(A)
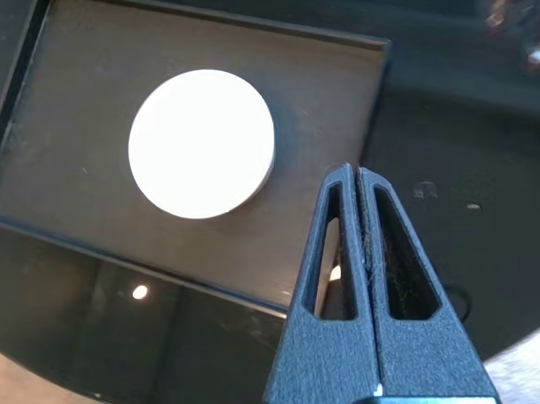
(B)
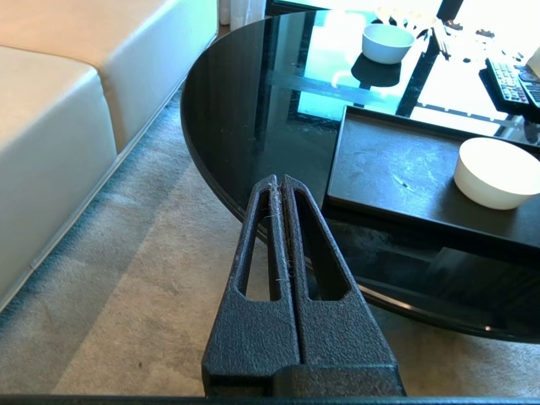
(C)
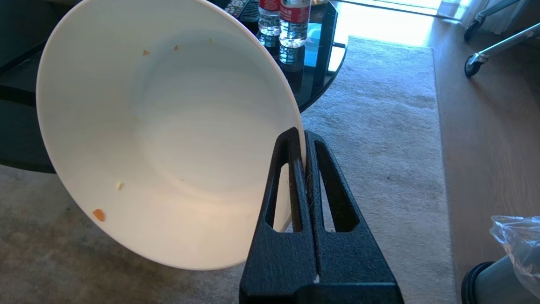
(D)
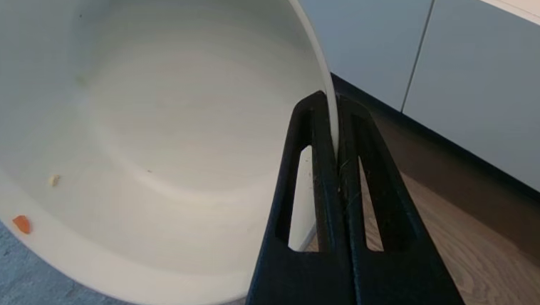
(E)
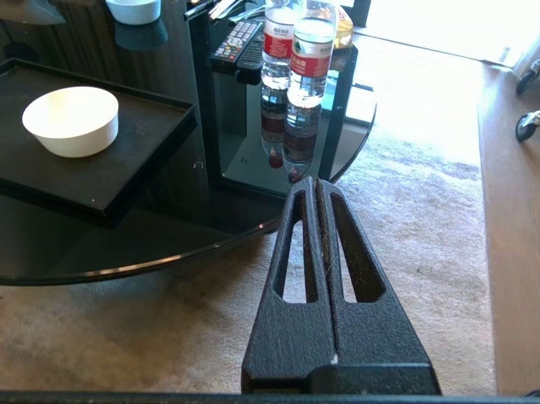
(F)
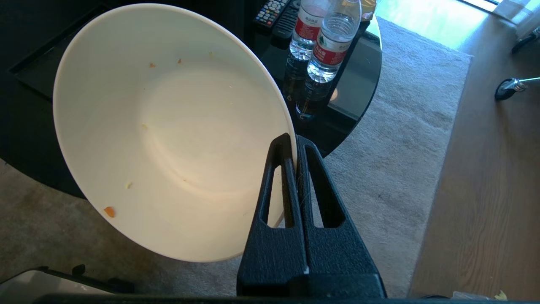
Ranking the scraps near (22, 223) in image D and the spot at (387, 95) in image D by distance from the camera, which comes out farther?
The spot at (387, 95) in image D.
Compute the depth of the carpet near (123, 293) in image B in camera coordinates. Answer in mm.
About 861 millimeters.
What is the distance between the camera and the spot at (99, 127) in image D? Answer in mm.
About 172 millimeters.
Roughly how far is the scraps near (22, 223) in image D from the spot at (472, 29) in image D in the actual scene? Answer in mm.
About 720 millimeters.
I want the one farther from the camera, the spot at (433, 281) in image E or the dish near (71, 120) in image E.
The spot at (433, 281) in image E.
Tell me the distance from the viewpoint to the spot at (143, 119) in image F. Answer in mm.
About 170 millimeters.
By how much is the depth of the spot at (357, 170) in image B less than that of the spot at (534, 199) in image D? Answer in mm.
363 millimeters.
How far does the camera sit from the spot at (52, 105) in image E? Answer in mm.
About 539 millimeters.
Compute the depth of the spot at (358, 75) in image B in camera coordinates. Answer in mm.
About 802 millimeters.
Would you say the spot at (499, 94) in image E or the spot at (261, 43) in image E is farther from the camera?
The spot at (499, 94) in image E.
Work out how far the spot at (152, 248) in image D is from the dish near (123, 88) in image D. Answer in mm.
About 59 millimeters.
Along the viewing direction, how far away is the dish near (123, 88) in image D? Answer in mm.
About 170 millimeters.
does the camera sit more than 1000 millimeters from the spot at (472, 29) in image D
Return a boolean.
False
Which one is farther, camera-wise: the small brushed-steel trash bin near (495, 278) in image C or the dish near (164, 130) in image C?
The small brushed-steel trash bin.
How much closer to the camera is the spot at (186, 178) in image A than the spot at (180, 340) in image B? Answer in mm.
408 millimeters.
